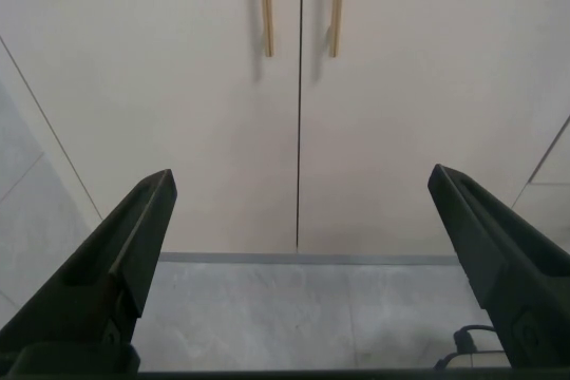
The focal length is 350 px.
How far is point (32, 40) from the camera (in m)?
0.428
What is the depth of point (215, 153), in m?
0.545
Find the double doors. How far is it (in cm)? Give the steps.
Position in the image: (386, 137)
Edges: (52, 127), (561, 127)
Size in pixels = 561 - 52 = 509 px
Real size ≈ 76.1 cm
Distance = focal length · real size / size in pixels = 350 · 76.1 / 509 = 52.3 cm
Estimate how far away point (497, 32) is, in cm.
41.1
